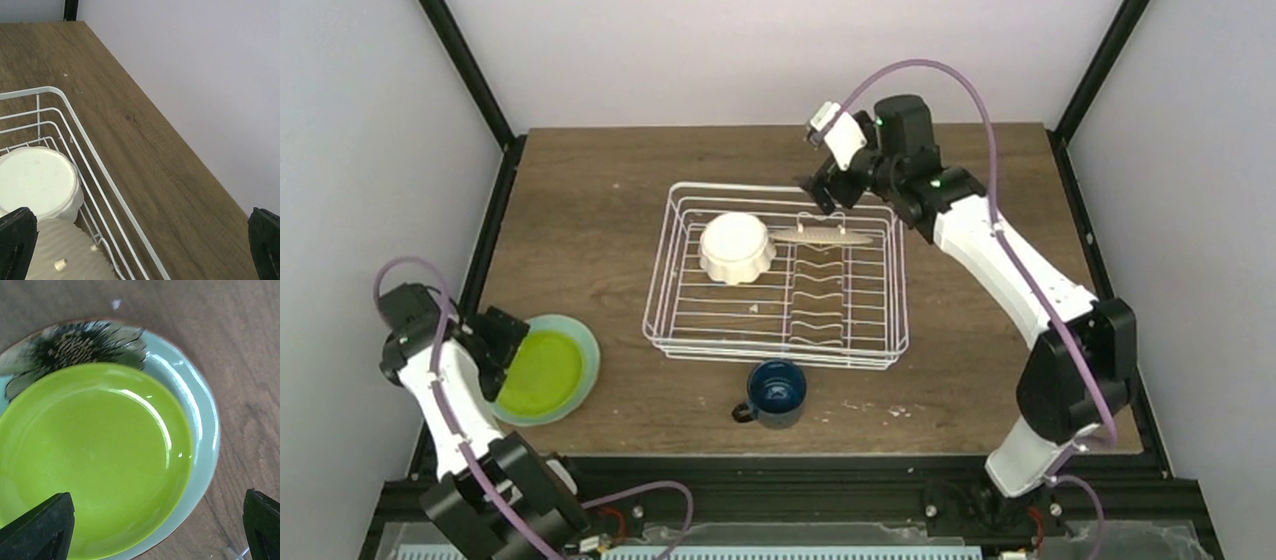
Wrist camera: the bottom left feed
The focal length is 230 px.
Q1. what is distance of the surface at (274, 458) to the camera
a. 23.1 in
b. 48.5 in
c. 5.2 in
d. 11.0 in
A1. d

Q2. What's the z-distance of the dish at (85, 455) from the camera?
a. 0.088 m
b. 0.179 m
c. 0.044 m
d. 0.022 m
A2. b

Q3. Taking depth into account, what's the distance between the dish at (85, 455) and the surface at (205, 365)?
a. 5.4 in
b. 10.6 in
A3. a

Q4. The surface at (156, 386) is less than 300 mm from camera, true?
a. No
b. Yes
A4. b

